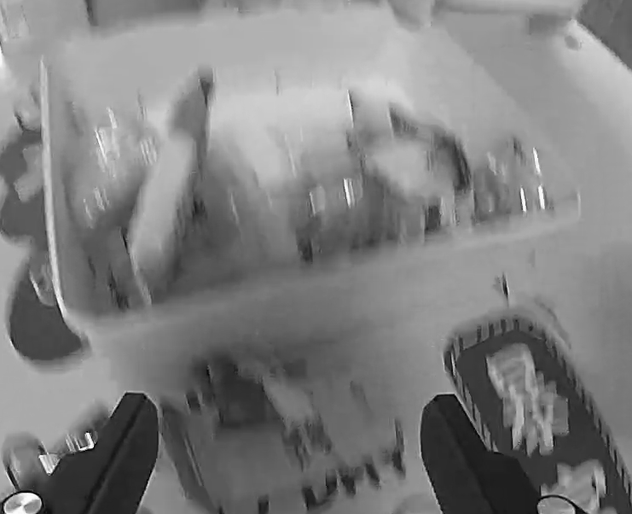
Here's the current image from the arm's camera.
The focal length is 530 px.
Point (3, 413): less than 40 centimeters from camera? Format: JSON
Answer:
{"result": true}
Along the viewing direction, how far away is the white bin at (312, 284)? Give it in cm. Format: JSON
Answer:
{"result_cm": 24.7}
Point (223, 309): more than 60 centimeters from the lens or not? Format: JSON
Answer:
{"result": false}
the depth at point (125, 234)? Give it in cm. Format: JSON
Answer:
{"result_cm": 29.0}
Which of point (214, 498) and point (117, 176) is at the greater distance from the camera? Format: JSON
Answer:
{"result": "point (117, 176)"}
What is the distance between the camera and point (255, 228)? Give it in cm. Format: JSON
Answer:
{"result_cm": 27.3}
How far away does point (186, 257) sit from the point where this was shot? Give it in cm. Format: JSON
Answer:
{"result_cm": 27.1}
